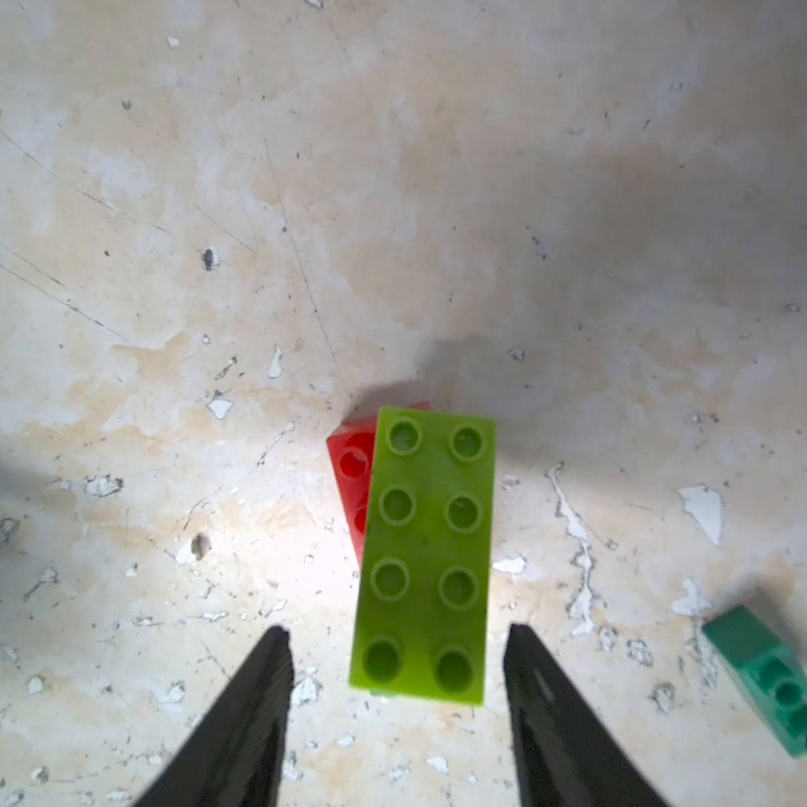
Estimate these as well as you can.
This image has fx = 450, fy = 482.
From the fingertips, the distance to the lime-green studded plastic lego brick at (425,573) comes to 17 millimeters.
